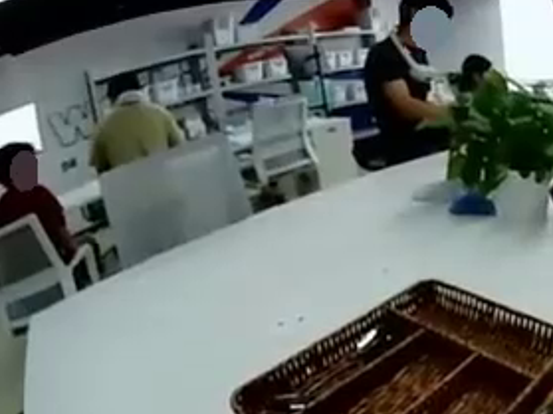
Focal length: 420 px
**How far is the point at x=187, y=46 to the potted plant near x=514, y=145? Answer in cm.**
I'd say 521.7 centimeters.

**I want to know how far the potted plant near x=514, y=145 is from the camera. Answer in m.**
Approximately 0.735 meters.

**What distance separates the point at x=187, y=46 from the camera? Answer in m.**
Roughly 5.236 meters.

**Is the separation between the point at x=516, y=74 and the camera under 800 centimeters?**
Yes.

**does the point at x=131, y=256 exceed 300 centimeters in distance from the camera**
No.

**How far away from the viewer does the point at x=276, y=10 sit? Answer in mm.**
Roughly 5417 millimeters from the viewpoint.

